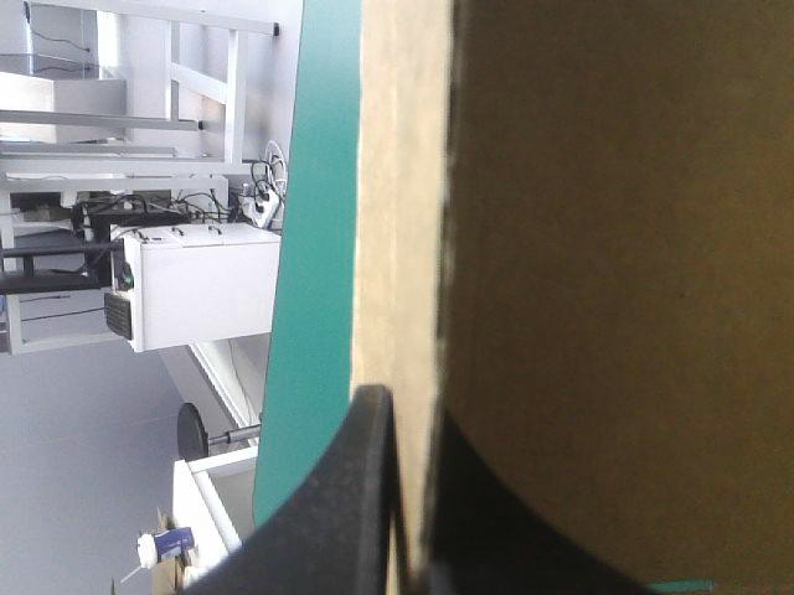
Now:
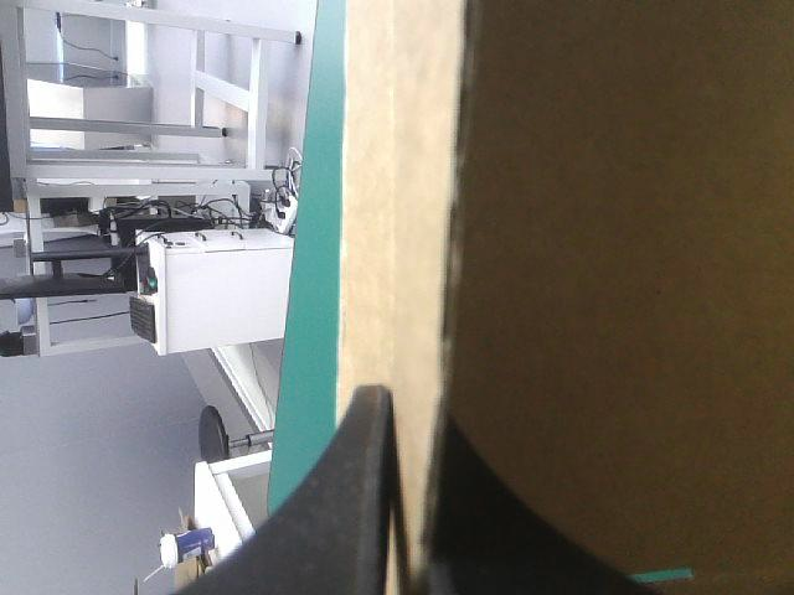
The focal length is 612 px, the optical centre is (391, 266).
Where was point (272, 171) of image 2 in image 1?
[250, 165]
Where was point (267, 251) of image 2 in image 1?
[247, 245]
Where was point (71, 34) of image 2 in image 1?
[40, 24]
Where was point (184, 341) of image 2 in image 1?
[161, 338]
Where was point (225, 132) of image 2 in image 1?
[201, 125]
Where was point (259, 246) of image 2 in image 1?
[239, 240]
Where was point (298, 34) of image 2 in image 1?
[276, 25]
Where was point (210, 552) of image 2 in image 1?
[189, 551]
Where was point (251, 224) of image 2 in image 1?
[229, 219]
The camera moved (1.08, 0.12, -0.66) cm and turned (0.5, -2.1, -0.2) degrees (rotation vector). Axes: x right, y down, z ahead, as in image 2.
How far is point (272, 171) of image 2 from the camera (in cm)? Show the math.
Same point in image 1: (250, 165)
Lens distortion: small
Corrected for the turn = (250, 165) rotated by (-0.5, 2.1, 0.2) degrees = (274, 171)
Shift in x = 274 - 272 = 2 px, too small to triangulate
Depth by eye ~ 281.6 cm
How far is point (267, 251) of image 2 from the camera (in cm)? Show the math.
Same point in image 1: (247, 245)
Lens distortion: small
Corrected for the turn = (247, 245) rotated by (-0.5, 2.1, 0.2) degrees = (271, 250)
Shift in x = 271 - 267 = 4 px, too small to triangulate
Depth by eye ~ 254.5 cm
